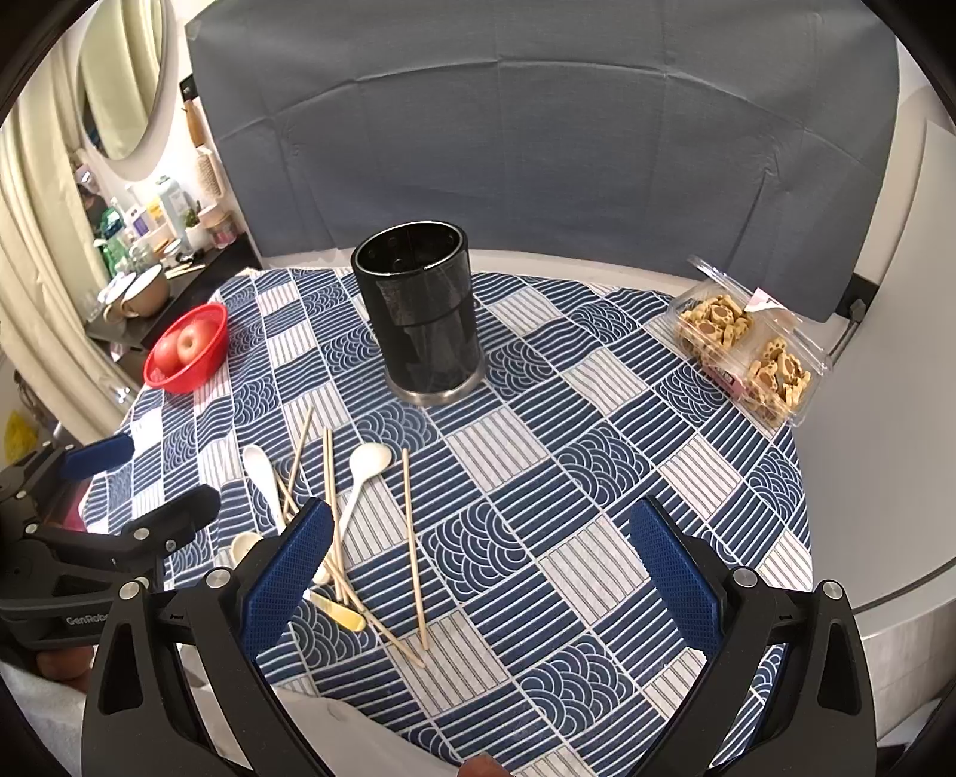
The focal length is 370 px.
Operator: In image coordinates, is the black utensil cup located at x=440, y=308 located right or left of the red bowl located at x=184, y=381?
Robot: right
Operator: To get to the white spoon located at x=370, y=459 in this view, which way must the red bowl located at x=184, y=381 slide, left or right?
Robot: right
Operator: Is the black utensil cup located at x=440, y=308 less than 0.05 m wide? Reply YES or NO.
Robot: NO
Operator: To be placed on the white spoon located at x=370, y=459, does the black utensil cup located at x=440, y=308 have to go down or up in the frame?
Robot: down
